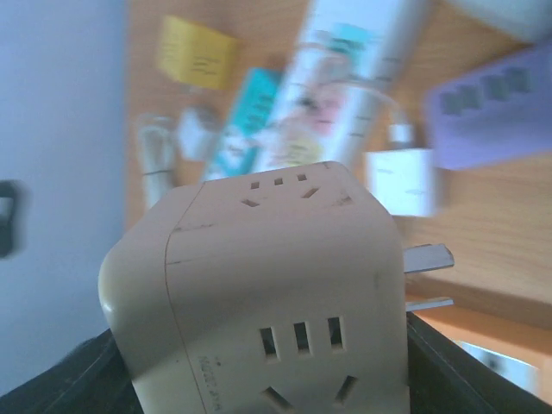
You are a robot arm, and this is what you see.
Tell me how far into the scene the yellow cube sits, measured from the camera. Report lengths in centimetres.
35.3
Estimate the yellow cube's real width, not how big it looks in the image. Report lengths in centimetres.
7.9
